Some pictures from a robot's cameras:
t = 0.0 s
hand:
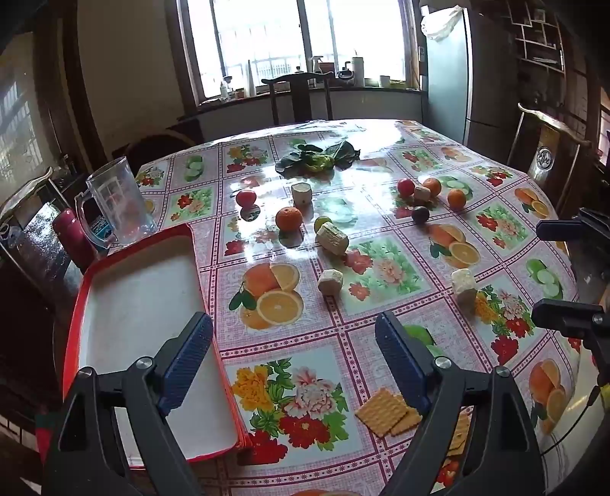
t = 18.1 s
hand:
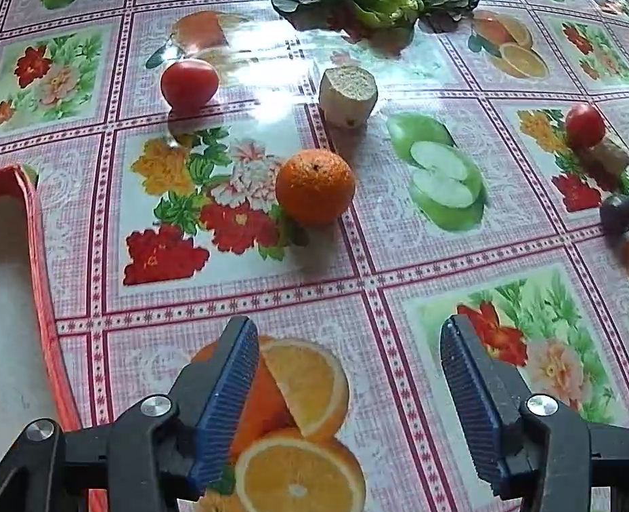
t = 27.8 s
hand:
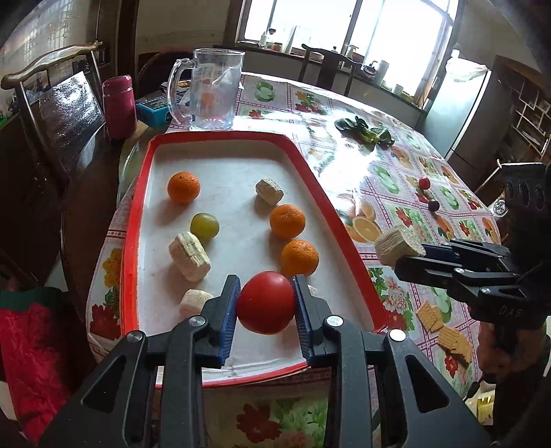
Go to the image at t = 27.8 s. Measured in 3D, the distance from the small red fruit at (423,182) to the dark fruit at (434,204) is 8 centimeters.
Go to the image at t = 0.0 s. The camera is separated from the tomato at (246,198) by 38 centimeters.
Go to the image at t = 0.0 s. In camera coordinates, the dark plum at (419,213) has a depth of 30 centimeters.
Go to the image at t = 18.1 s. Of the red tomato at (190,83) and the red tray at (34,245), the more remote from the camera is the red tomato.
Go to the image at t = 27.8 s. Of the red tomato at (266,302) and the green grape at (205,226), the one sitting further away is the green grape.
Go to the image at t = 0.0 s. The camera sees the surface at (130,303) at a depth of 25 centimeters.
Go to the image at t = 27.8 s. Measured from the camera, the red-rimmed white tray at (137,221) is 18 centimeters away.
